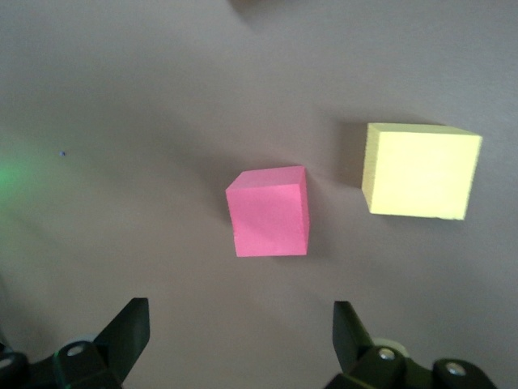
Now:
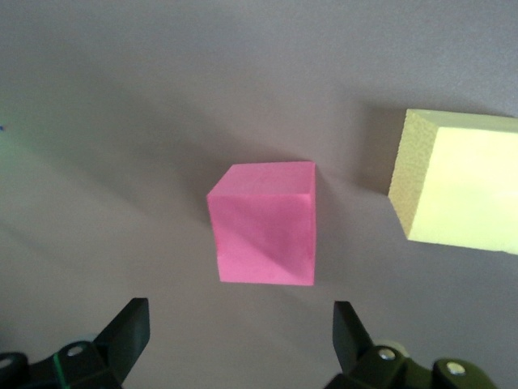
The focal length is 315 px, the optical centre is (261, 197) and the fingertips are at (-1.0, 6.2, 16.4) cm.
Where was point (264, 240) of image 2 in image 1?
[268, 222]
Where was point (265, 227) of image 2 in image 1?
[268, 211]
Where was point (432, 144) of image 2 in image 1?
[378, 144]
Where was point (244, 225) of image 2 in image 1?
[253, 211]
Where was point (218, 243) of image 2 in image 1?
[235, 226]
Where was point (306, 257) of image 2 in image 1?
[300, 233]
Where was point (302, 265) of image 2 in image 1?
[297, 239]
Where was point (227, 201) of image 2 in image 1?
[239, 194]
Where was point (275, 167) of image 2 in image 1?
[274, 170]
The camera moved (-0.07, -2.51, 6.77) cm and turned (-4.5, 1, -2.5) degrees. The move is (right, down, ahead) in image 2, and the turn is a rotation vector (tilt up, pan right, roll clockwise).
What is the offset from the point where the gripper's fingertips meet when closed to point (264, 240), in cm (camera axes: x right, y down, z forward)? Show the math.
In image 1: (268, 222)
Lens distortion: small
With the camera's turn undone = (268, 222) rotated by (4.5, -1, 2.5) degrees = (262, 197)
Parallax in y = 197 − 240 = -43 px
Pixels from centre = 197 − 197 = 0 px
Depth = (focal length × move down − pixels from centre × move ahead) / parallax = (315 × (-2.51) − 0 × 6.77) / (-43) = (-790.65 − 0) / (-43) = -790.65 / (-43) = 18.4 cm
Right of the camera = (x − centre x) × depth / focal length = (264 − 261) × 18.4 / 315 = 0.2 cm
Down from the camera = (y − centre y) × depth / focal length = (240 − 197) × 18.4 / 315 = 2.5 cm
Offset = (right, down, depth) − fingertips = (0.2, 2.5, 18.4) − (-1.0, 6.2, 16.4) = (1.2, -3.7, 2.0) cm
Between the fingers? no
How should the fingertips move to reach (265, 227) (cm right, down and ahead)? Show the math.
In image 1: (268, 211)
Lens distortion: small
With the camera's turn undone = (268, 211) rotated by (4.5, -1, 2.5) degrees = (262, 186)
Parallax in y = 186 − 227 = -41 px
Pixels from centre = 186 − 197 = -11 px
Depth = (focal length × move down − pixels from centre × move ahead) / parallax = (315 × (-2.51) − (-11) × 6.77) / (-41) = (-790.65 − (-74.47)) / (-41) = -716.18 / (-41) = 17.5 cm
Right of the camera = (x − centre x) × depth / focal length = (265 − 261) × 17.5 / 315 = 0.2 cm
Down from the camera = (y − centre y) × depth / focal length = (227 − 197) × 17.5 / 315 = 1.7 cm
Offset = (right, down, depth) − fingertips = (0.2, 1.7, 17.5) − (-1.0, 6.2, 16.4) = (1.2, -4.5, 1.1) cm
Between the fingers? no
